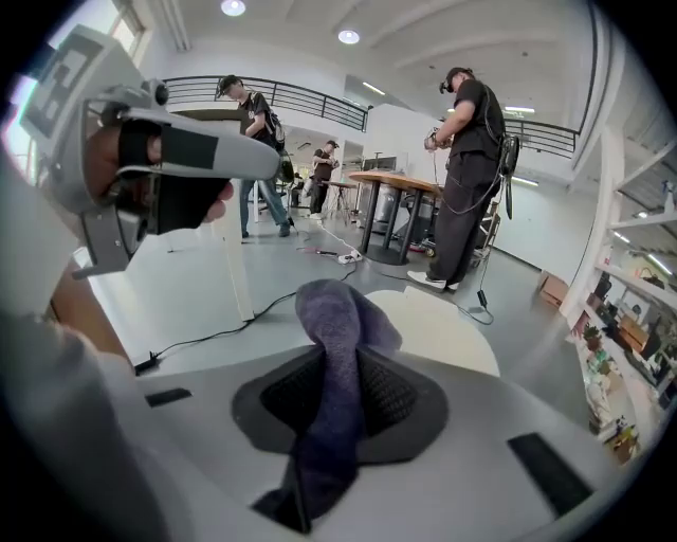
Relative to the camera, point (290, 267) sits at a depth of 3.8 feet.
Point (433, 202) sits 5.4 feet from the camera.
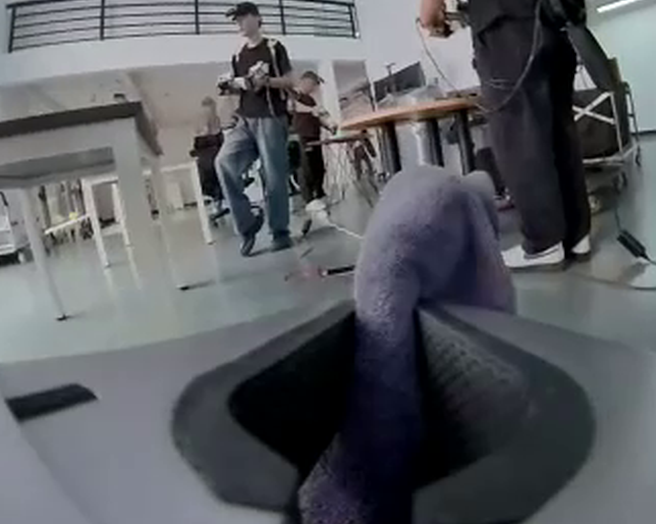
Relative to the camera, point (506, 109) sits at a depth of 2.8 feet.
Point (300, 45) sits 14.9 feet from the camera.
